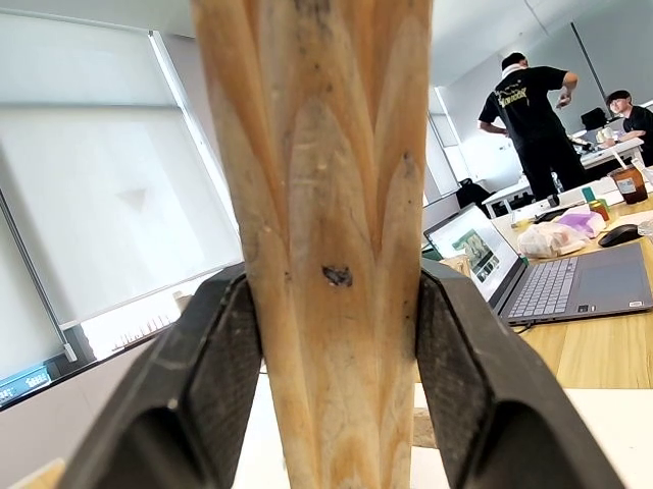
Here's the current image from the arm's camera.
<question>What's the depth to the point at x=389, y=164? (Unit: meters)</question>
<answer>0.065 meters</answer>
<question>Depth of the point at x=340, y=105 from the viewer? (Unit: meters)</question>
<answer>0.060 meters</answer>
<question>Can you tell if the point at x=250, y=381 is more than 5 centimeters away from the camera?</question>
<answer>yes</answer>
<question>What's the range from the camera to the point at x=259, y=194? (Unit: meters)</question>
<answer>0.065 meters</answer>
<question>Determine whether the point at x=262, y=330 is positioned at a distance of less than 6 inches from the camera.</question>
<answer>yes</answer>
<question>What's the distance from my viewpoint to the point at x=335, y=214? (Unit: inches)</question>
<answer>2.6 inches</answer>
